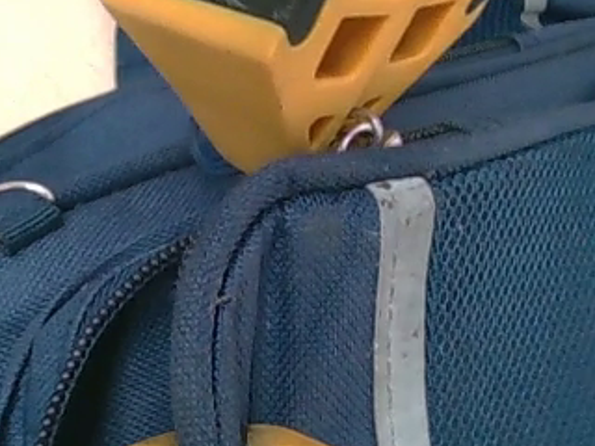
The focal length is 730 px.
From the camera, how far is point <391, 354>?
10.7 cm
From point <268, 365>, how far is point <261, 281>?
1.2 cm
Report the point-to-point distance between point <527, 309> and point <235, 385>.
5.5 cm
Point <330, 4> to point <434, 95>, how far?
7.2 cm
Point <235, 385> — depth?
8.3 cm
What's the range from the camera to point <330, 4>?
7.3 cm
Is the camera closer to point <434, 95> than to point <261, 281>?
no
